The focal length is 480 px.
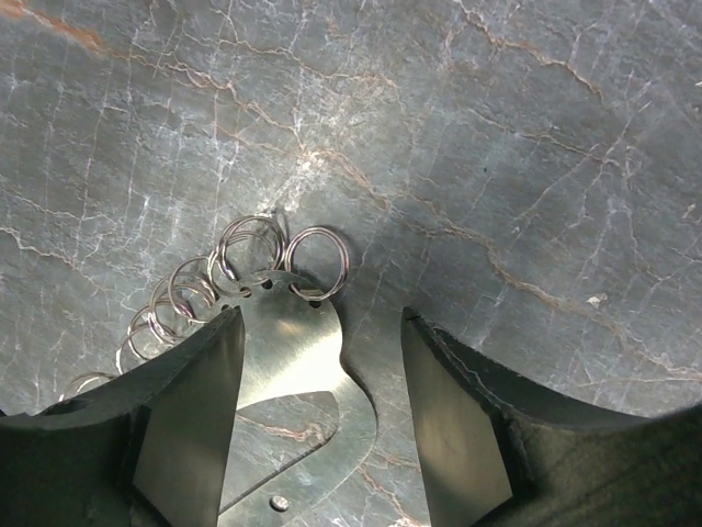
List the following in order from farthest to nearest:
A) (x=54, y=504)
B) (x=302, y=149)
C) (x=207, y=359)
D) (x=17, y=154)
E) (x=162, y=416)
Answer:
(x=17, y=154)
(x=302, y=149)
(x=207, y=359)
(x=162, y=416)
(x=54, y=504)

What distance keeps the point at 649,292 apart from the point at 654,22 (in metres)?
0.071

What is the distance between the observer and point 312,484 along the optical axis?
0.180 m

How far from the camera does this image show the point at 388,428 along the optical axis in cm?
16.7

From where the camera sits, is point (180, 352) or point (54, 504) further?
point (180, 352)

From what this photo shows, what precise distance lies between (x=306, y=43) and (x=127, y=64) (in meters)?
0.064

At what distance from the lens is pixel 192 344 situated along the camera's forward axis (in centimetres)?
10.9

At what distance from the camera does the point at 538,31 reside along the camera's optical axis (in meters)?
0.129

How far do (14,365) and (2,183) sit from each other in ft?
0.263

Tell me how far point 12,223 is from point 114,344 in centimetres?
6.4

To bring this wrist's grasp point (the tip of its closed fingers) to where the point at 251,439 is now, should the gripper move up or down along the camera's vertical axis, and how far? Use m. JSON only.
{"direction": "down", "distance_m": 0.051}

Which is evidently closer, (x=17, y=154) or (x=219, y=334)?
(x=219, y=334)

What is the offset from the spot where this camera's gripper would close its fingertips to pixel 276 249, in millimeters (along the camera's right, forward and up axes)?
(-16, 11, 22)

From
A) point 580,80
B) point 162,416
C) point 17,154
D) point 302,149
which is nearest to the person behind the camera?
point 162,416

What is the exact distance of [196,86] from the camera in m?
0.153

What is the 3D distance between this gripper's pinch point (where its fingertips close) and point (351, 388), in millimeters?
32

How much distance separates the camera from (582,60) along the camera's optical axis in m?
0.128

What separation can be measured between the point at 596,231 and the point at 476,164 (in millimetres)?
38

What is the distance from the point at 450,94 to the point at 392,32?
0.080 feet

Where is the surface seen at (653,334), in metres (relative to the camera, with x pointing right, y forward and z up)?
(0.087, 0.141, -0.020)

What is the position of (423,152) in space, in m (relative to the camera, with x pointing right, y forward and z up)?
(0.021, 0.142, 0.033)

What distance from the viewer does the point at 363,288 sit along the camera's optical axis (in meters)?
0.157

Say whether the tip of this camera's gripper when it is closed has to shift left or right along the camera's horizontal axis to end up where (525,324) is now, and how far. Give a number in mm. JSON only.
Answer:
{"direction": "right", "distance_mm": 63}

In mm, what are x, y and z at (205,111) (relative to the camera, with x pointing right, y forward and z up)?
(-48, 154, 50)

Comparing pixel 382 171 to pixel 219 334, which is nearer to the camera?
pixel 219 334

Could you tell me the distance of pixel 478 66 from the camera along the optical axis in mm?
134

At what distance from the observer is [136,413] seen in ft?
0.229
